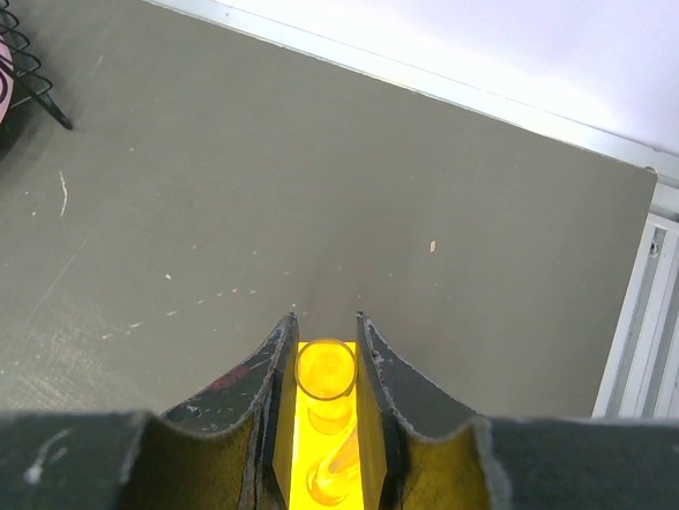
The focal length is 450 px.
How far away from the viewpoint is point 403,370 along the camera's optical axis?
0.325 ft

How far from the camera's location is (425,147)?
369 millimetres

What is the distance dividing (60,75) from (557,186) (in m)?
0.439

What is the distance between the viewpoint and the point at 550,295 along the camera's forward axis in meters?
0.327

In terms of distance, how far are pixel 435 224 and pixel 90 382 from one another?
0.279 metres

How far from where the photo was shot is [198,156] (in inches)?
14.81

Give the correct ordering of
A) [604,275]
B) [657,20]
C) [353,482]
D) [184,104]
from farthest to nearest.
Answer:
[184,104] → [604,275] → [657,20] → [353,482]

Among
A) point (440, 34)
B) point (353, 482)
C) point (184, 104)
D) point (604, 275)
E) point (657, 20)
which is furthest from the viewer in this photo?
point (184, 104)

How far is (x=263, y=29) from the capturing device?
1.373ft

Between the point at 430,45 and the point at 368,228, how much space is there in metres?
0.166

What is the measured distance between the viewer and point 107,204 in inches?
14.41

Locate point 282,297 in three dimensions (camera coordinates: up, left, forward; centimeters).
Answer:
(-3.2, 4.2, 33.5)

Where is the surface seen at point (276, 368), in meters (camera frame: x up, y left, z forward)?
(-0.025, 0.014, 0.100)

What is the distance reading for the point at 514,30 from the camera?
335mm

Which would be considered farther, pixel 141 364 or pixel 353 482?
pixel 141 364

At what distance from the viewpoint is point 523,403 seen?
0.305 metres

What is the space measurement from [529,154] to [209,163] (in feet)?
0.852

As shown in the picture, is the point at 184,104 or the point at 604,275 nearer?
the point at 604,275

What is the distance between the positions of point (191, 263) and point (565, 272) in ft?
0.922

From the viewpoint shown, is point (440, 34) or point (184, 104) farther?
point (184, 104)

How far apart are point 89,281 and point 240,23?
267 millimetres

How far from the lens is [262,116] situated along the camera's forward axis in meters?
0.386

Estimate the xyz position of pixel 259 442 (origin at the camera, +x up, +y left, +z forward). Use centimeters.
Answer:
(-2.6, 1.1, 6.1)
